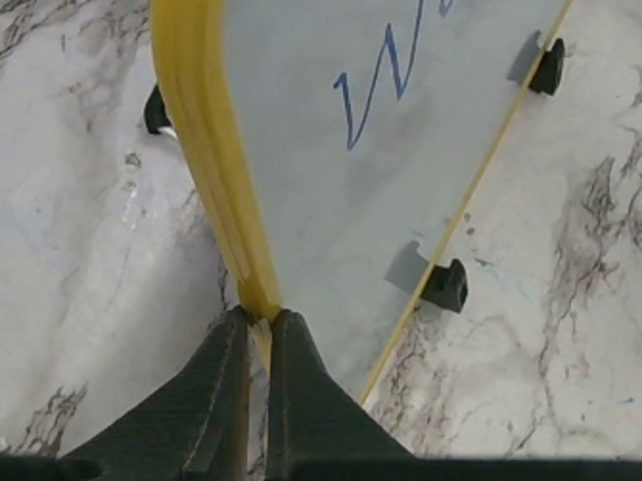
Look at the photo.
<question>Distance of the spot at pixel (524, 382) from the lens? Give it in inches. Roughly is fine.</question>
<answer>15in.</answer>
<question>Which one's nearer, the spot at pixel (485, 255) or the spot at pixel (83, 299)?</question>
<answer>The spot at pixel (83, 299).</answer>
<question>How far would I have to move to get from the spot at pixel (633, 242) to the spot at pixel (83, 299) in a straight line? Give it in inches. Roughly is fine.</question>
<answer>11in.</answer>
<question>Which sits in front relative to the camera, the spot at pixel (31, 338) or the spot at pixel (464, 432)?</question>
<answer>The spot at pixel (31, 338).</answer>
<question>How far is the spot at pixel (154, 140) away from the spot at pixel (464, 432)? Give it in inches. Roughly is fine.</question>
<answer>8in.</answer>
<question>Which is closest to the camera between the spot at pixel (154, 140) and the spot at pixel (633, 242)?</question>
<answer>The spot at pixel (154, 140).</answer>
<question>Distance between the spot at pixel (31, 338) and the spot at pixel (485, 255) please
Give it in inches. Roughly is fine.</question>
<answer>9in.</answer>
